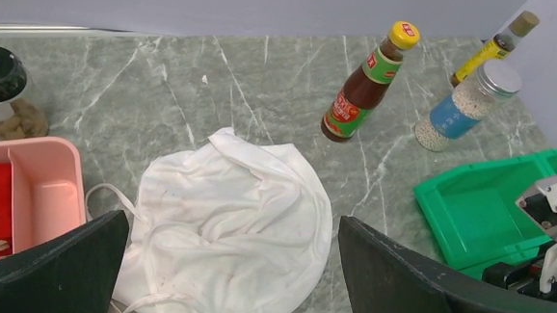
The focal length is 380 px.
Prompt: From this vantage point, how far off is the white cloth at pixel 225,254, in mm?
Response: By my estimate, the white cloth at pixel 225,254 is 412 millimeters from the camera.

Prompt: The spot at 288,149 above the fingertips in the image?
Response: Yes.

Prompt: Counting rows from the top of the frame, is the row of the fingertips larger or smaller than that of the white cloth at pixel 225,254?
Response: The row number is smaller for the fingertips.

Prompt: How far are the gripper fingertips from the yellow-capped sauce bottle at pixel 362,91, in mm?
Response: The yellow-capped sauce bottle at pixel 362,91 lies roughly 378 millimeters from the fingertips.

